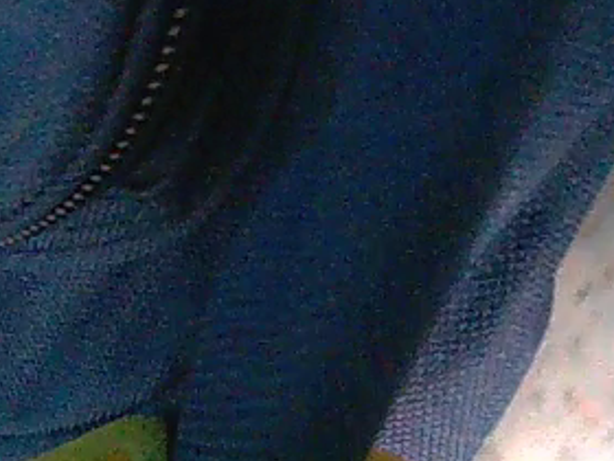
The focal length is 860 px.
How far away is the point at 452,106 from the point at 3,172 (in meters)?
0.06

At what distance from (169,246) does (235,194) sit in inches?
0.51

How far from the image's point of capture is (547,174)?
0.333 feet

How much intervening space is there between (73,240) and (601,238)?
2.75 inches

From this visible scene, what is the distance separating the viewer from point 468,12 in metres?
0.07

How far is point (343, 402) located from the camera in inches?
2.78

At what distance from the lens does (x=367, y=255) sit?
0.07m

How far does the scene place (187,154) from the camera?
0.11 metres

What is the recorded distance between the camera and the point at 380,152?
7.4 centimetres

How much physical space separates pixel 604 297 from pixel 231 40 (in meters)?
0.06

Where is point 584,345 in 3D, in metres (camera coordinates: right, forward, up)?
(0.035, 0.118, -0.014)

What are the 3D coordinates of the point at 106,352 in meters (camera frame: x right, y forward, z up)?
(-0.030, 0.127, -0.018)

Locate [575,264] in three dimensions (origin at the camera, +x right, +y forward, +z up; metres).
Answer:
(0.034, 0.115, -0.004)

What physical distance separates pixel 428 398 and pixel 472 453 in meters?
0.02

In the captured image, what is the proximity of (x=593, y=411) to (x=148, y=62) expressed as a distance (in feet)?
0.24

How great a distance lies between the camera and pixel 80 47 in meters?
0.10

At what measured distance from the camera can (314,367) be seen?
0.07m

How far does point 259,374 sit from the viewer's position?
7.3 cm
